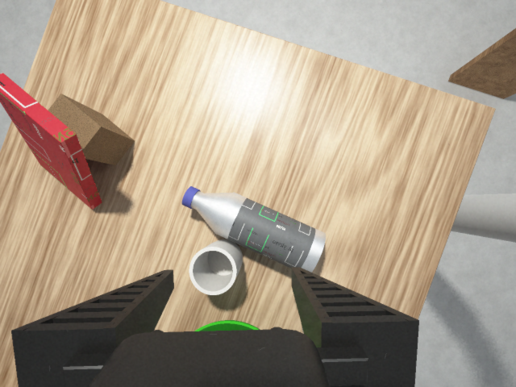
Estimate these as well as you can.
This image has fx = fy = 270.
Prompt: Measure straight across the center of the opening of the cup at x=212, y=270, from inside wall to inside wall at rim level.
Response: 5.1 cm

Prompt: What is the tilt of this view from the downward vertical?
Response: 4°

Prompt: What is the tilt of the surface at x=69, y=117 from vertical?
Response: 90°

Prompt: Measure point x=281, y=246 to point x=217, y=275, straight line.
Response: 12.2 cm

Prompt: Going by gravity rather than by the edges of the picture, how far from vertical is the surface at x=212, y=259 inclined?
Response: 89°

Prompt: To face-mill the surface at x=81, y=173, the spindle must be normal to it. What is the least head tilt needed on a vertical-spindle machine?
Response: 90°

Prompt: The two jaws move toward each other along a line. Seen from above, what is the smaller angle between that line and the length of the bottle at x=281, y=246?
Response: 25°

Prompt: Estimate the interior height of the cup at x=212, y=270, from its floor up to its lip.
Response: 6.9 cm

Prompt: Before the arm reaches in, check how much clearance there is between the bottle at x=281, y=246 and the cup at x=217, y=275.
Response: 0.6 cm

